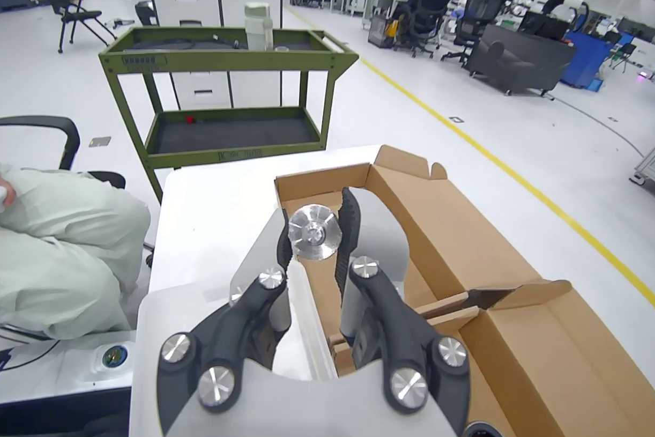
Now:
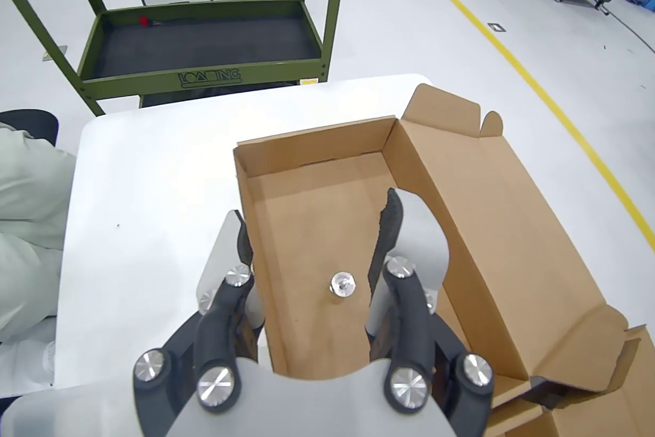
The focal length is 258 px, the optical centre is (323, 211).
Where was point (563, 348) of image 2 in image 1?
[494, 286]
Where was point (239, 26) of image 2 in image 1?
[260, 123]
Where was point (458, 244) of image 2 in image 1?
[413, 226]
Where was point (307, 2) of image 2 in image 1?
[308, 108]
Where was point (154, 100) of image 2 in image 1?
hidden
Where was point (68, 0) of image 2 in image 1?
[113, 104]
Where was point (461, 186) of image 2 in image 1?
[415, 199]
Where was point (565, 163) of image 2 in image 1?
[530, 216]
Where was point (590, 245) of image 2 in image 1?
hidden
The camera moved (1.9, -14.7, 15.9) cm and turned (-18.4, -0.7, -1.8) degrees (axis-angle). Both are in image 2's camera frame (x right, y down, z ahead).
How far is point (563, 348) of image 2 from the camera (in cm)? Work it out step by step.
Match in image 1: (494, 286)
Lens distortion: too large to triangulate
Estimated depth ≈ 24.9 cm
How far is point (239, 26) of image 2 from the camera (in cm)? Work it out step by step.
Match in image 1: (260, 123)
Lens distortion: too large to triangulate
Estimated depth ≈ 82.8 cm
